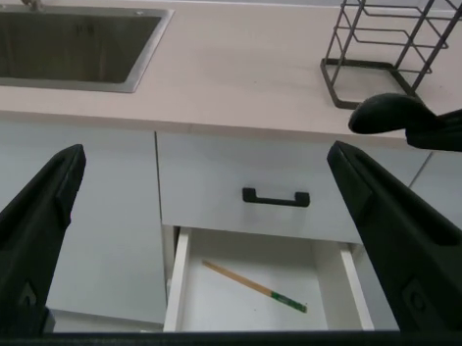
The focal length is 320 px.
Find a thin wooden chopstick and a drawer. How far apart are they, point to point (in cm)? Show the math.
Thin wooden chopstick: pixel (217, 268), depth ≈ 70.7 cm
Drawer: pixel (303, 268), depth ≈ 71.1 cm
Gap in the image plane ≈ 19.1 cm
Depth gap = 71.1 - 70.7 = 0.4 cm
Distance = sqrt(gap in the image plane^2 + depth gap^2) = sqrt(19.1^2 + 0.4^2) = 19.1 cm
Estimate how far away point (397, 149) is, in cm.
42.2
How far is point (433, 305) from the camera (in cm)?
7.6
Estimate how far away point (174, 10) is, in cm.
81.1
